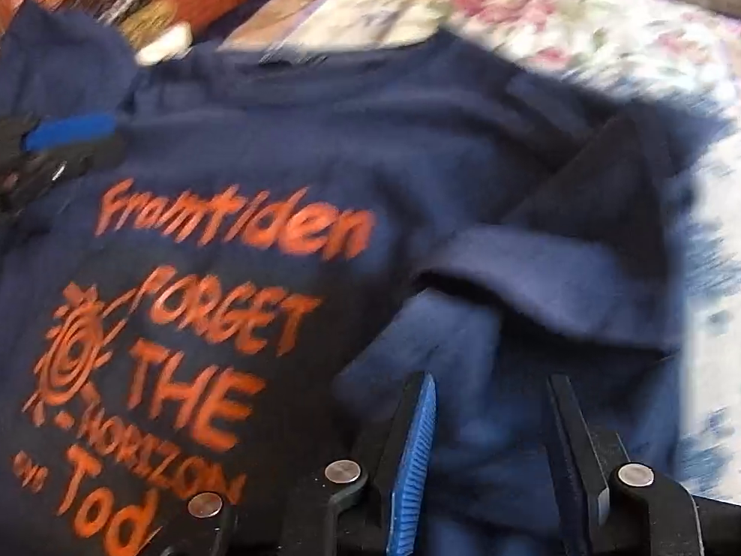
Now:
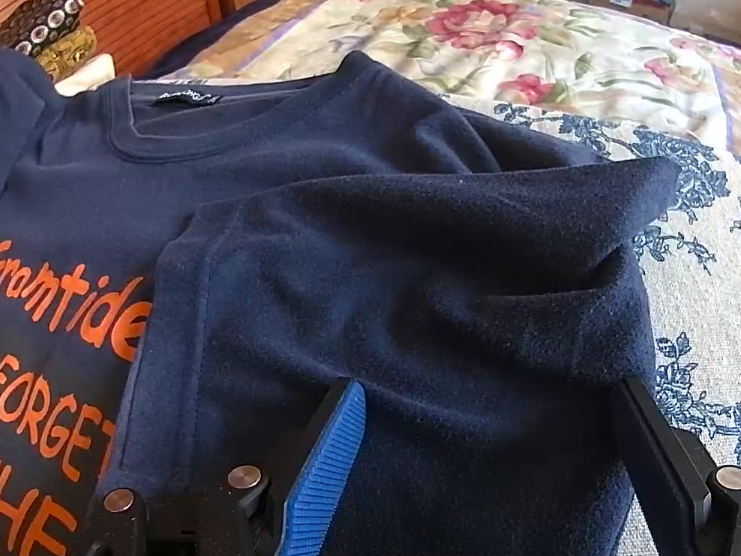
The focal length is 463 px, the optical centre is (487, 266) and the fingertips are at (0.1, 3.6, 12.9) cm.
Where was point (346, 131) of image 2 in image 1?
[455, 84]
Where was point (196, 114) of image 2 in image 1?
[311, 71]
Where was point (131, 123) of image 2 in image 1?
[240, 80]
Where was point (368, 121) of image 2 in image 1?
[472, 79]
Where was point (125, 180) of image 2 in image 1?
[255, 123]
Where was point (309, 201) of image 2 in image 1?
[428, 140]
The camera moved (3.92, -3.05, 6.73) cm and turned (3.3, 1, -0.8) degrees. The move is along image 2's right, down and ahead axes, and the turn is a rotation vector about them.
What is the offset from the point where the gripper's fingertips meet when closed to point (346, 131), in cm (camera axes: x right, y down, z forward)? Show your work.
In image 1: (455, 84)
Lens distortion: small
Without the rotation = (455, 84) rotated by (-3.3, -1, 0.8) degrees = (450, 113)
Parallax in x = 450 - 346 = 104 px
Pixels from centre = 450 - 487 = -37 px
Depth = (focal length × move right - pixels from centre × move ahead) / parallax = (463 × 3.92 - (-37) × 6.73) / 104 = (1814.96 - (-249.01)) / 104 = 2063.97 / 104 = 19.8 cm
Right of the camera ≈ -6.4 cm
Down from the camera ≈ -6.2 cm
From the fingertips = (right, down, depth) - fingertips = (-6.4, -6.2, 19.8) - (0.1, 3.6, 12.9) = (-6.5, -9.8, 6.9) cm
Between the fingers? no
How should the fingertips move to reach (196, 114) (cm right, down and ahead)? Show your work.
In image 1: (311, 71)
Lens distortion: too large to triangulate
Depth by eye ≈ 20.4 cm
Right of the camera ≈ -15.7 cm
Down from the camera ≈ -8.2 cm
From the fingertips = (right, down, depth) - fingertips = (-15.7, -8.2, 20.4) - (0.1, 3.6, 12.9) = (-15.8, -11.8, 7.5) cm
Between the fingers? no
